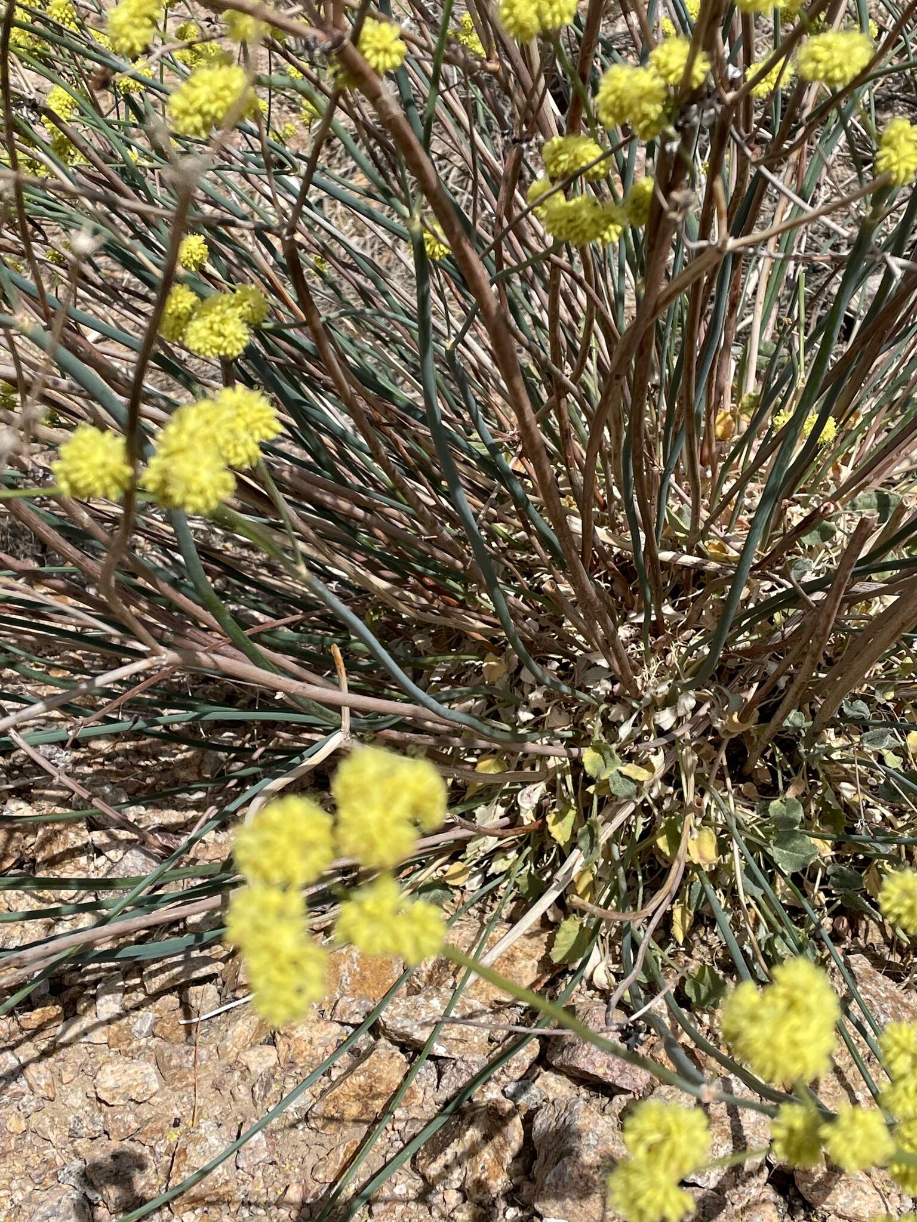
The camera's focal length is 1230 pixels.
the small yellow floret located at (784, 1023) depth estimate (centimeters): 18.4
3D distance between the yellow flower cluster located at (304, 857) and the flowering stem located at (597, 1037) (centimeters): 5.2
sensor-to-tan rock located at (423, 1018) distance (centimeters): 33.9
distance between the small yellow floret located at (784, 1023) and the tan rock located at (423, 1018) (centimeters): 17.3
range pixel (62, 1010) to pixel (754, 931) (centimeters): 20.7
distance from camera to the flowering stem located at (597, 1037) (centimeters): 18.3
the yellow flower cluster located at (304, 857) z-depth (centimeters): 17.5
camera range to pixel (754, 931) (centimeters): 34.2
